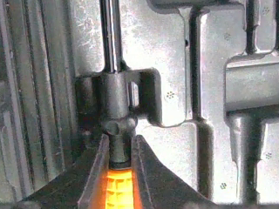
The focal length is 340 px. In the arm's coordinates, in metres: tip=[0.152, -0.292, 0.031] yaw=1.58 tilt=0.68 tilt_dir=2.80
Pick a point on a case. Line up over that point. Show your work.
Case: pixel (254, 105)
Where the gripper would land: (118, 142)
Offset right in the image ≈ 0.074 m
Offset up in the image ≈ 0.010 m
Image right, in the arm's axes = (cos(yaw), sin(yaw)) = (cos(1.58), sin(1.58)) = (-0.009, 1.000)
Image up, in the arm's axes = (-sin(yaw), cos(yaw)) = (-1.000, -0.009)
Move = offset right × image right + offset up × image up = 0.074 × (-0.009, 1.000) + 0.010 × (-1.000, -0.009) = (-0.011, 0.074) m
New position = tip + move = (0.152, -0.292) + (-0.011, 0.074) = (0.141, -0.218) m
Length of the move = √((-0.011)² + 0.074²) = 0.075 m
Lined up before the move (within 0.02 m)? 0.075 ≥ 0.02, so no
